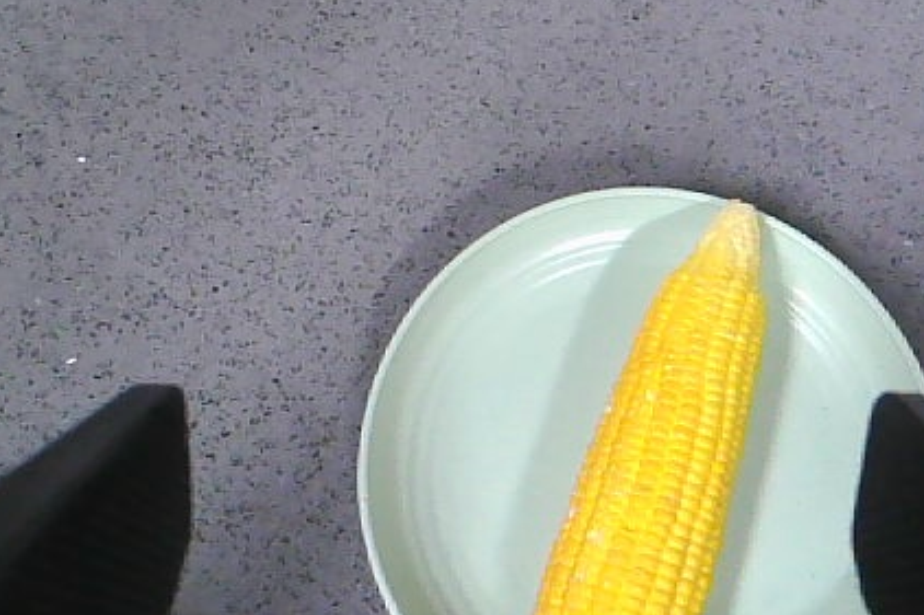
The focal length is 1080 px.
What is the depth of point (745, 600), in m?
0.365
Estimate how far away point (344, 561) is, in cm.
38.4
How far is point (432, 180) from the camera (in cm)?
44.4
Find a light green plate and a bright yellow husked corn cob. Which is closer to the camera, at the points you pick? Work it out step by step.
Light green plate: at (502, 362), depth: about 40.2 cm
Bright yellow husked corn cob: at (629, 572), depth: about 33.0 cm
Depths: 33.0 < 40.2
Closer: bright yellow husked corn cob
